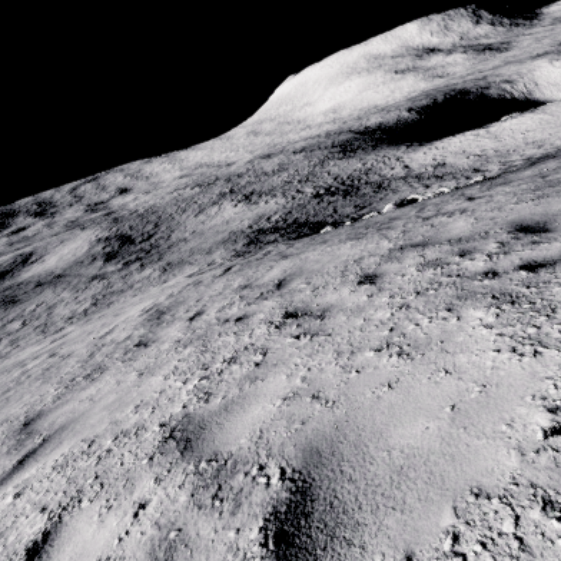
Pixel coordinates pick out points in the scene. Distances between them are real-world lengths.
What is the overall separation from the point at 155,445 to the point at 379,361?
1884 mm

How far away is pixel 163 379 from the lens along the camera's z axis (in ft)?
18.6

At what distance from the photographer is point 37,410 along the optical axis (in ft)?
24.5

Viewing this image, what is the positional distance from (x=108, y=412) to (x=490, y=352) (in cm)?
425

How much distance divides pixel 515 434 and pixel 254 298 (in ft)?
19.7

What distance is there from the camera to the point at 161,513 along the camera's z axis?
2.93 meters

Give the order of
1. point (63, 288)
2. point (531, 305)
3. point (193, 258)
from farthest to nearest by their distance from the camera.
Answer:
point (63, 288)
point (193, 258)
point (531, 305)

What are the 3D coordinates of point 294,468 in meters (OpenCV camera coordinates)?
(0.09, 0.98, 2.64)

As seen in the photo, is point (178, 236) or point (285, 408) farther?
point (178, 236)

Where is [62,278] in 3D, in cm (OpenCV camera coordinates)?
(-2460, -79, 5525)

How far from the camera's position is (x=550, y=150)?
29286 mm

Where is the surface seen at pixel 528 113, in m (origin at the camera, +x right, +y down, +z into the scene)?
(29.06, -19.47, 48.82)

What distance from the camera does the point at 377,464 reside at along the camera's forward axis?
231 centimetres

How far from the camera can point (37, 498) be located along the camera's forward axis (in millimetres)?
4117

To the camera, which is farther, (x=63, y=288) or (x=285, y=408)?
(x=63, y=288)

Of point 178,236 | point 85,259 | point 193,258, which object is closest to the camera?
point 193,258

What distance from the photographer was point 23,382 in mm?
10615

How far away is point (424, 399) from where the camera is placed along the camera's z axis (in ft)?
8.62

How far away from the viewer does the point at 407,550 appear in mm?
1771

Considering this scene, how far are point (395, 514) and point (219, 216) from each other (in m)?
61.5

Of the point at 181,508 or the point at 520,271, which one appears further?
the point at 520,271

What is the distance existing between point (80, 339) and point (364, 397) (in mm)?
12941

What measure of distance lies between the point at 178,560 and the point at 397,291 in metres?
3.15
